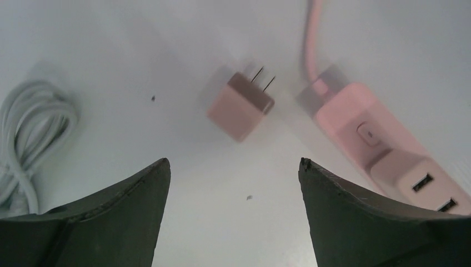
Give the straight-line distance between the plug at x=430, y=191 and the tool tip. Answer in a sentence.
That's about 11.2 cm.
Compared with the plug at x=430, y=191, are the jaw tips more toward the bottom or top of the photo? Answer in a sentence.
The jaw tips are nearer the top of the photo than the plug at x=430, y=191.
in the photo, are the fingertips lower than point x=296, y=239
No.
